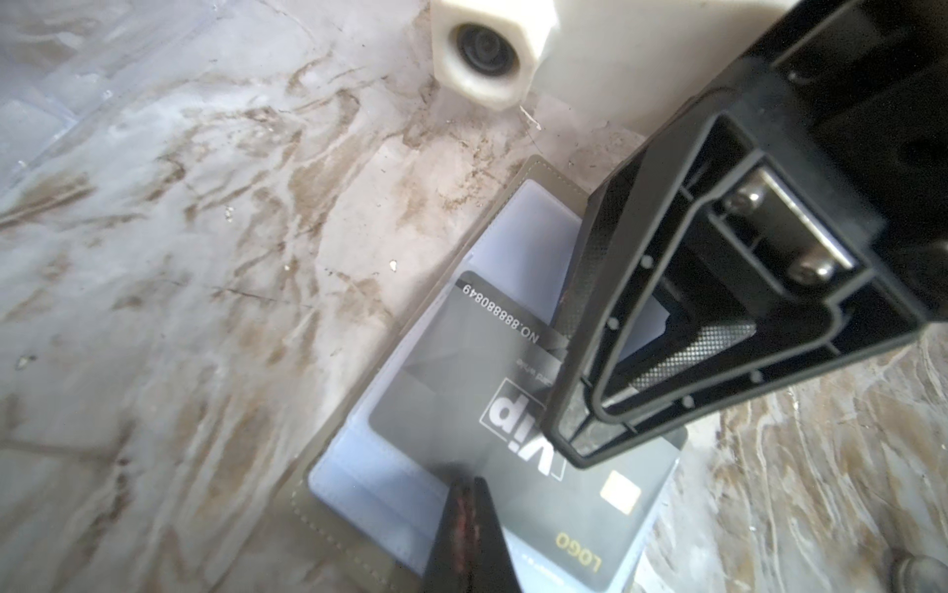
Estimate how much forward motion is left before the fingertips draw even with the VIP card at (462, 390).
1.8 centimeters
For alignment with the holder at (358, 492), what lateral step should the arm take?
3.0 centimeters left
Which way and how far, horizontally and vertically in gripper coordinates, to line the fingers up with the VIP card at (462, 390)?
0.2 centimeters left and 2.1 centimeters up
